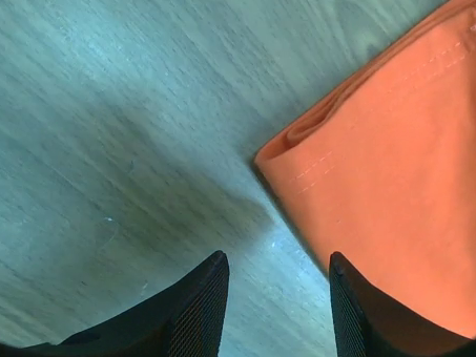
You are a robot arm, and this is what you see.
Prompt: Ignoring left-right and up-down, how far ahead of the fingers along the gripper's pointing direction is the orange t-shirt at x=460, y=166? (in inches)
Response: 2.8 inches or so.

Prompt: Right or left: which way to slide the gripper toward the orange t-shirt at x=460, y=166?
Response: Pretty sure it's right.

